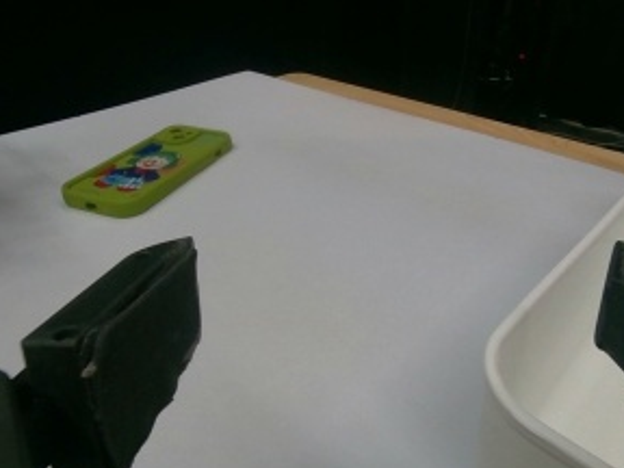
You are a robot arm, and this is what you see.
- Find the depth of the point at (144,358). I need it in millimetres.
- around 73 mm
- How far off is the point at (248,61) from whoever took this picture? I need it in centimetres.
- around 146.8 cm
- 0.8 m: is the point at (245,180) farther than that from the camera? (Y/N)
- N
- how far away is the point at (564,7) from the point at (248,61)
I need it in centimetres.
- around 110.2 cm
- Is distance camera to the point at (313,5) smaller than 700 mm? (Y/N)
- N
